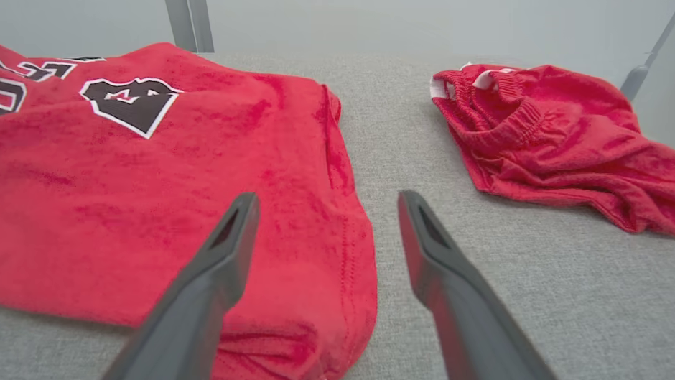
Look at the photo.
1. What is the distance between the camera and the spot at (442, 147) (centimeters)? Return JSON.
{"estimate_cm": 27.1}
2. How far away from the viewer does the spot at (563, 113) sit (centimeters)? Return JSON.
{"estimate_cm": 23.5}
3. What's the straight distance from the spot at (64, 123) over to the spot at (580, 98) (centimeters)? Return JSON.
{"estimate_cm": 37.2}
